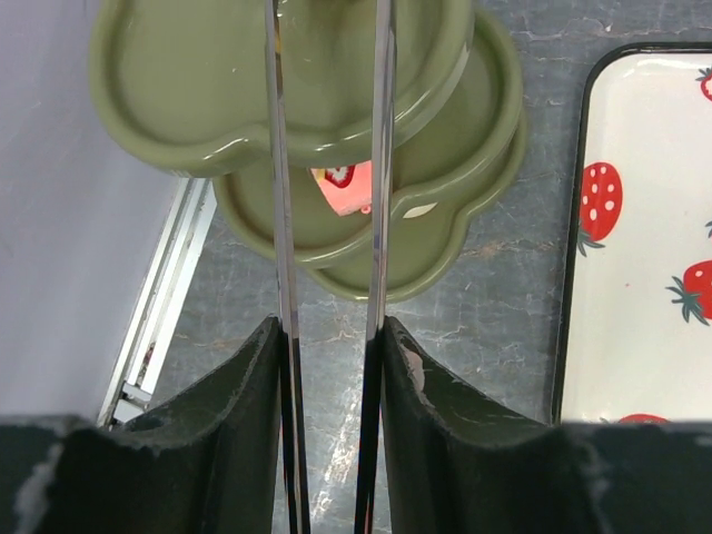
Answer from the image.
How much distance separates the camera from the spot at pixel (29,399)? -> 44.0 centimeters.
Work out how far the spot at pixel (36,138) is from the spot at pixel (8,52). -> 6.3 centimeters.
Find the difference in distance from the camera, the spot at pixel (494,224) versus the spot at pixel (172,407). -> 34.7 centimeters.
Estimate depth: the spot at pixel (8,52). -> 31.6 centimeters.
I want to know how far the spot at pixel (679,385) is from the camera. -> 38.4 centimeters.
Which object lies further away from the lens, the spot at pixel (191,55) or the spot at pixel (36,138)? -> The spot at pixel (36,138).
